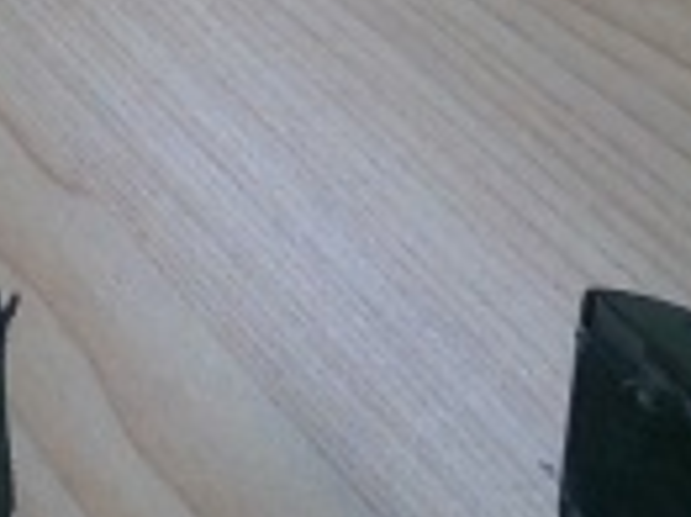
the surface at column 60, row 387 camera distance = 6.5 in
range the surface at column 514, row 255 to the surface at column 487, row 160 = 0.6 in
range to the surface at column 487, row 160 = 7.1 in
